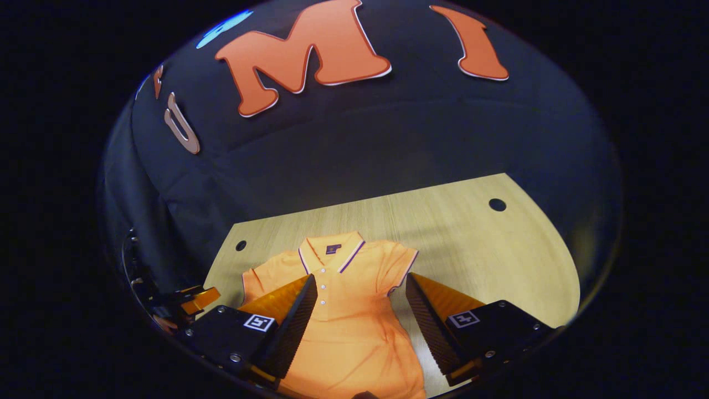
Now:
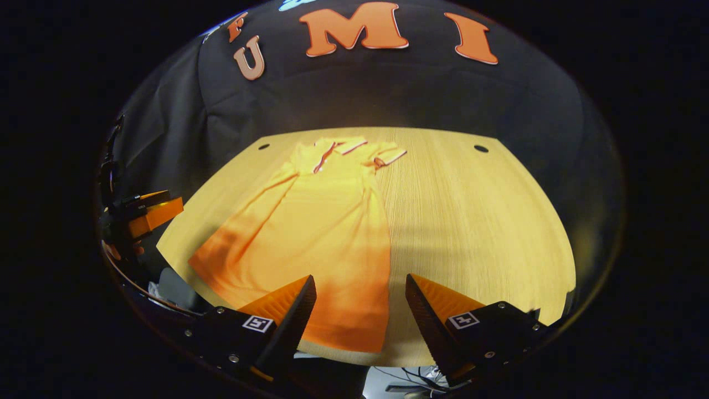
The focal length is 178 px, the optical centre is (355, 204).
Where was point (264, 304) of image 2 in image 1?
on the gripper
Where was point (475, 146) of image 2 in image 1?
[490, 202]
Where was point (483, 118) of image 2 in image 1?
[494, 156]
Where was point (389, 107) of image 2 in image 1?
[378, 171]
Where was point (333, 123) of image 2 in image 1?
[310, 200]
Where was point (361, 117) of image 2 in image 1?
[344, 188]
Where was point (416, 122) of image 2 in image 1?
[416, 181]
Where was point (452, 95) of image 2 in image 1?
[459, 137]
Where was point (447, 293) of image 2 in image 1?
on the gripper
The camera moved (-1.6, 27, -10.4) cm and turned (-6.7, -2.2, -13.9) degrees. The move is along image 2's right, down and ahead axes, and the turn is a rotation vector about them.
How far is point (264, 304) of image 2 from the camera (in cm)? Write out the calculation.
Match in image 1: it moves with the camera, so can't triangulate
Estimated depth ≈ 9.0 cm
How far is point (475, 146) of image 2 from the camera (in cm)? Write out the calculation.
Match in image 1: (490, 202)
Lens distortion: too large to triangulate
Estimated depth ≈ 47.9 cm
